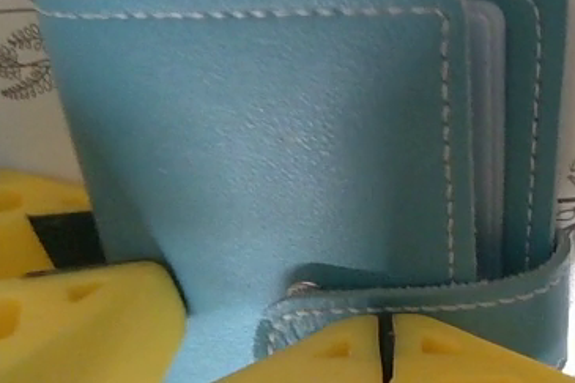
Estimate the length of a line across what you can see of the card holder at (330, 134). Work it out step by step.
Actual size ~ 7.6 cm
Opposite edges: (90, 191), (553, 148)
Size in pixels = sqrt((553 - 90)**2 + (191 - 148)**2) = 465 px
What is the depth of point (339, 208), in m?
0.090
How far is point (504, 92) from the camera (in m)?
0.086
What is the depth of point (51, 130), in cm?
12.8
